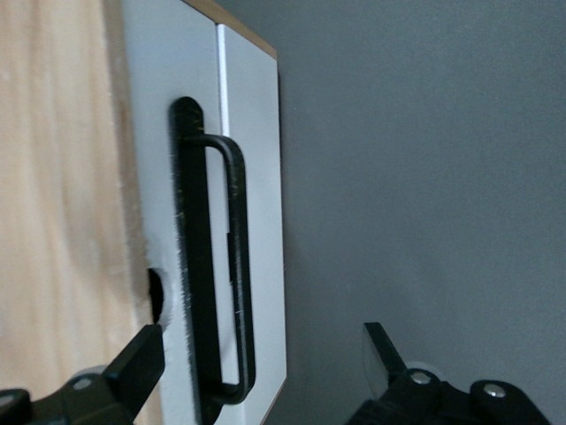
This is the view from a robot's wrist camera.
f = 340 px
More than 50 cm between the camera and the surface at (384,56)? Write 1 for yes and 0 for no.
0
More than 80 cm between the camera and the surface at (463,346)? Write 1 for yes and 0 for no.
0
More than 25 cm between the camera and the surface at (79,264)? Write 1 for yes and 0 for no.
0
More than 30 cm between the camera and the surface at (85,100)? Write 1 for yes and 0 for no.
0
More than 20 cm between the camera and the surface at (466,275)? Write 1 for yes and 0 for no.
1
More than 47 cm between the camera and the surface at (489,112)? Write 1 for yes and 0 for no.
0
